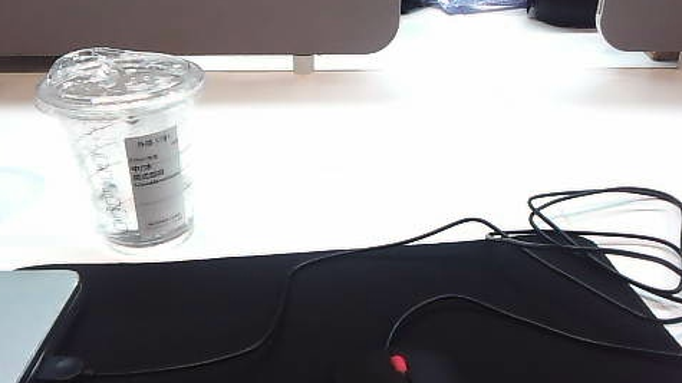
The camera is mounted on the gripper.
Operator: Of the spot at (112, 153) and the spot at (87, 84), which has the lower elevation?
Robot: The spot at (112, 153).
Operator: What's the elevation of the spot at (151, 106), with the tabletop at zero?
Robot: Approximately 0.100m.
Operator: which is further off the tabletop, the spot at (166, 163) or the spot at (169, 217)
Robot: The spot at (166, 163).
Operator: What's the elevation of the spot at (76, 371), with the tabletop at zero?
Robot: Approximately 0.015m.
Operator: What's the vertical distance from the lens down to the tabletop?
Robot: Approximately 0.225m.
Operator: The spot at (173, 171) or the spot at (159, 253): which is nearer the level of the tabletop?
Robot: The spot at (159, 253).
